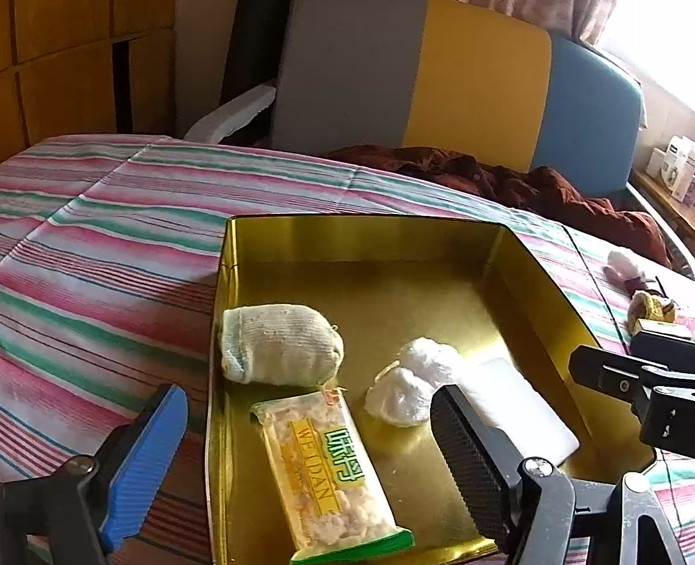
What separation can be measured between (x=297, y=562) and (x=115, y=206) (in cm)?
41.5

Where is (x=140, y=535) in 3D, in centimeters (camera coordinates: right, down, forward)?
(-10.8, 13.9, 14.9)

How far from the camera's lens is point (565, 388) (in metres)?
0.275

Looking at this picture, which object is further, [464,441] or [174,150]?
[174,150]

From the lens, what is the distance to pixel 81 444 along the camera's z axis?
178 millimetres

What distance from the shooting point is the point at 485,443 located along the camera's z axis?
0.085 m

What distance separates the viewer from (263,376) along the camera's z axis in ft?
0.729

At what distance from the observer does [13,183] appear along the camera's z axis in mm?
402

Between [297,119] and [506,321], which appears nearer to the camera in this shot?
[506,321]

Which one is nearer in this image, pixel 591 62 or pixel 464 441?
pixel 464 441

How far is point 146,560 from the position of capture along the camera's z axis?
0.139 m

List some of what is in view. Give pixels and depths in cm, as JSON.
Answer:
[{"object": "crumpled white plastic wad", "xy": [408, 384], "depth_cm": 21.5}, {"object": "cream rolled sock", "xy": [279, 353], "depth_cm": 22.2}]

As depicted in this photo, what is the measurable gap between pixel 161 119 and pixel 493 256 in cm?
128.2

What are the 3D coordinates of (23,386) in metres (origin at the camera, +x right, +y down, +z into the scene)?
(-0.232, 0.077, 0.191)

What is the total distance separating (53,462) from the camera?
16.1 cm

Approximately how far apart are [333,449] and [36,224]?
1.382 feet

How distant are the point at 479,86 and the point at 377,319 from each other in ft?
2.883

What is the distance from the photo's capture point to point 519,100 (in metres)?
0.892
